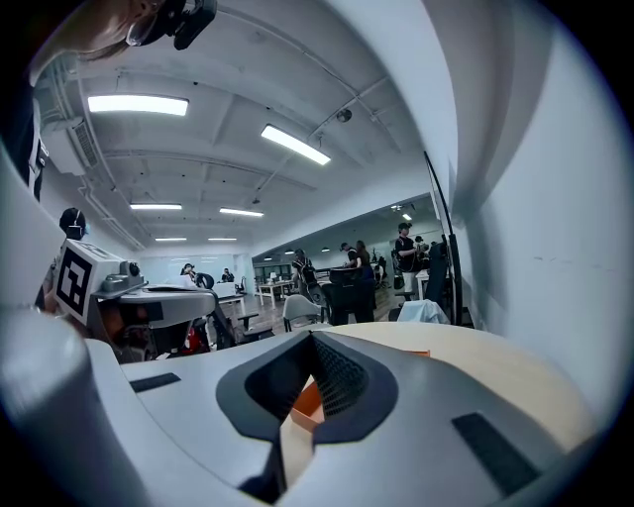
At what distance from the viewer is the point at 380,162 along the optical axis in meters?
2.784

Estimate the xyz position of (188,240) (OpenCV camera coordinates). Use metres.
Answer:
(-5.096, -0.605, 4.911)

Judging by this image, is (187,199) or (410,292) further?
(187,199)

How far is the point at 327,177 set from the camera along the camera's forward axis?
11.907 ft

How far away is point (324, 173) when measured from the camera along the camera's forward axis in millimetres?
3446

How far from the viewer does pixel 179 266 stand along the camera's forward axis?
4703 millimetres

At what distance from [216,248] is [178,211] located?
1981 mm

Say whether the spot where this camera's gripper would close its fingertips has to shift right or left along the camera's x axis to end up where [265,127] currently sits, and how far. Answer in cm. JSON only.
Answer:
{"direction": "left", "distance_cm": 60.4}

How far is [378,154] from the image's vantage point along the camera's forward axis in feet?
8.945

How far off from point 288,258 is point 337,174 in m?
3.471

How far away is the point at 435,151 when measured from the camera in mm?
1010

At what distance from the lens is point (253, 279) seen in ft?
16.973

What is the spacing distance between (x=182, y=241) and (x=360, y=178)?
21.908 feet

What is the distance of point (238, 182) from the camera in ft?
11.436

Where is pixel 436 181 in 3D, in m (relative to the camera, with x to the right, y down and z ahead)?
(0.746, -0.457, 0.727)

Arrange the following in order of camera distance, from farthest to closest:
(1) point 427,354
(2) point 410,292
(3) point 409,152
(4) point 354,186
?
(4) point 354,186, (3) point 409,152, (2) point 410,292, (1) point 427,354

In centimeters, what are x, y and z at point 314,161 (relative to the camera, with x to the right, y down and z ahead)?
(-3.8, -205.4, 297.9)

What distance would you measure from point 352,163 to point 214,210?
15.728ft

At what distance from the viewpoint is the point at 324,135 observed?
6.863ft

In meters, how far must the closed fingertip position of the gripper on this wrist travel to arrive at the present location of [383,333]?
0.679

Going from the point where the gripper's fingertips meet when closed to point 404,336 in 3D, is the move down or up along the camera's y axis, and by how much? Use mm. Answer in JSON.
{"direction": "down", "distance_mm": 300}

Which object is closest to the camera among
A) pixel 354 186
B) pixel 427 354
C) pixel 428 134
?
pixel 427 354

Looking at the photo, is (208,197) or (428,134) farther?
(208,197)

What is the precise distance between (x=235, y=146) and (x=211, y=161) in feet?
1.943

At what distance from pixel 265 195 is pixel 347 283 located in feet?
13.364

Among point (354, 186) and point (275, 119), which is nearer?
point (275, 119)

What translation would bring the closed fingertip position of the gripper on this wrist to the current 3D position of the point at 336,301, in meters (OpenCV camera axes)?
(0.202, 0.399, 1.307)
